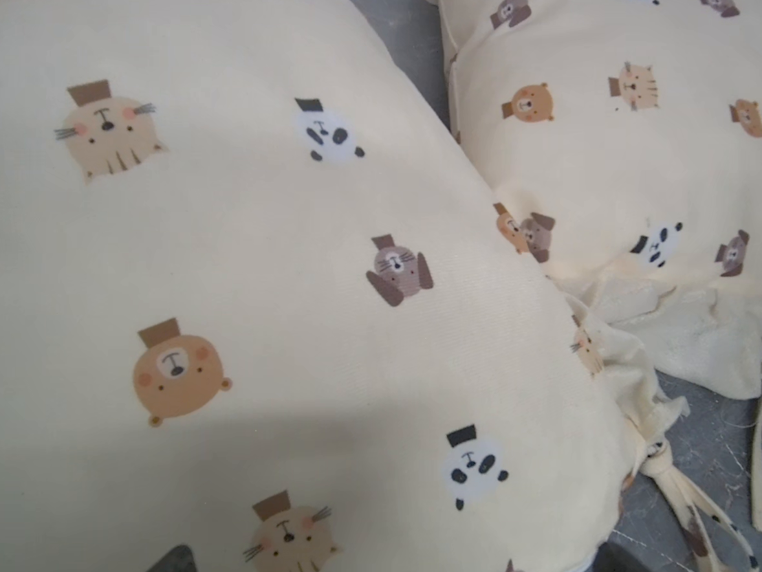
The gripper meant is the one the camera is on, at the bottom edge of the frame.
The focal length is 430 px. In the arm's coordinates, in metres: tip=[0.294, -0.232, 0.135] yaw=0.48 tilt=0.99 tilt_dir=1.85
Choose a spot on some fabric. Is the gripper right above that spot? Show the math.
Fabric: at (162, 305)
Spot straight below the gripper: (341, 556)
Error right in the picture ~ -0.071 m
Error up in the picture ~ 0.072 m
Picture right, in the arm's axes = (cos(yaw), sin(yaw)) = (cos(0.48), sin(0.48)) = (0.887, 0.462)
Picture up, in the arm's axes = (-sin(yaw), cos(yaw)) = (-0.462, 0.887)
Move = error right * picture right + error up * picture up = -0.071 * (0.887, 0.462) + 0.072 * (-0.462, 0.887) = (-0.096, 0.031) m
New position = tip + move = (0.294, -0.232) + (-0.096, 0.031) = (0.198, -0.201) m
Distance to move = sqrt((-0.096)**2 + 0.031**2) = 0.101 m
Lined up (within 0.02 m)? 0.101 >= 0.02, so no
